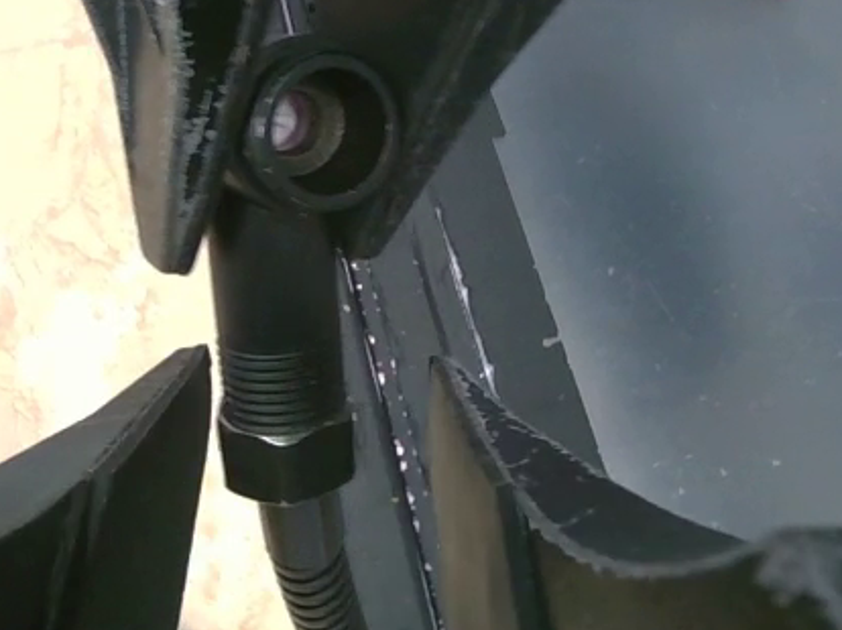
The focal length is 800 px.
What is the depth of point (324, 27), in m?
0.119
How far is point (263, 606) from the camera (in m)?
0.391
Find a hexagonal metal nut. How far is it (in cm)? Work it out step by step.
Pixel: (273, 468)
Opposite edges: (223, 454), (353, 458)
Span in pixels = sqrt((353 - 223)^2 + (458 - 454)^2) = 130 px
Real span: about 2.1 cm
Depth = focal length * real span / span in pixels = 800 * 2.1 / 130 = 12.9 cm
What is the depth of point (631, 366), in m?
0.464
